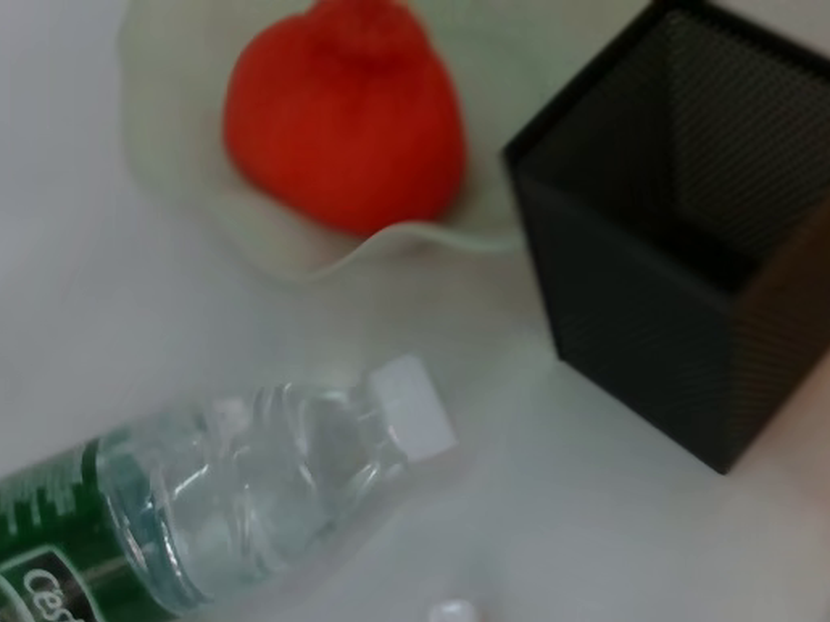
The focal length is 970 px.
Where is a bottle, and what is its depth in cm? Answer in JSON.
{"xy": [147, 524], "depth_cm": 27.6}
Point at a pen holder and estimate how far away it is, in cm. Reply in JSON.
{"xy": [698, 181], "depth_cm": 32.3}
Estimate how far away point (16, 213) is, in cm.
41.8
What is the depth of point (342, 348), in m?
0.358
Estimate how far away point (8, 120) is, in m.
0.448
